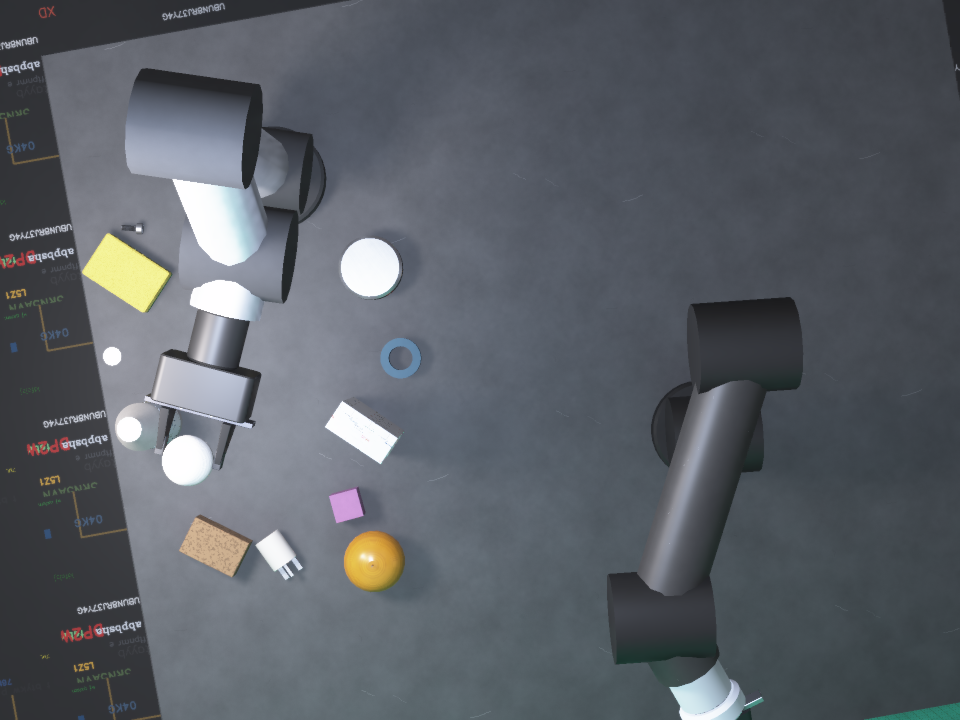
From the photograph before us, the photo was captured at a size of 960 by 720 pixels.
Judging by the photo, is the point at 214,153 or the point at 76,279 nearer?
the point at 214,153

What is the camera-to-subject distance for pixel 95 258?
2.079m

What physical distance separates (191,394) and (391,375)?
434mm

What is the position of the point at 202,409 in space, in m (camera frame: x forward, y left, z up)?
(1.702, 0.302, -0.054)

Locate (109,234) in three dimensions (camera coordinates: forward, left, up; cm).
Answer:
(208.0, 49.3, 16.7)

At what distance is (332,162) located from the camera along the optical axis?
210.5 cm

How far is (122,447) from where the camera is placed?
2107mm

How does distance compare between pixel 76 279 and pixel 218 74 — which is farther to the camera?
pixel 76 279

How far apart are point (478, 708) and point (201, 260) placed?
786 millimetres

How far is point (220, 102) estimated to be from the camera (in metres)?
1.472

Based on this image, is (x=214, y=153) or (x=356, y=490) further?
(x=356, y=490)

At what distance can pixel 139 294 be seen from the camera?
6.822ft

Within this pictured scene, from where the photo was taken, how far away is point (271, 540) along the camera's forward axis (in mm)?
2076

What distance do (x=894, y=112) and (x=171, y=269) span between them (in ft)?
3.270

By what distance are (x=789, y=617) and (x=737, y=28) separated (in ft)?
2.615

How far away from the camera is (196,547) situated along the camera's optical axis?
81.59 inches

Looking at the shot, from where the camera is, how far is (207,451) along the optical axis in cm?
172.7
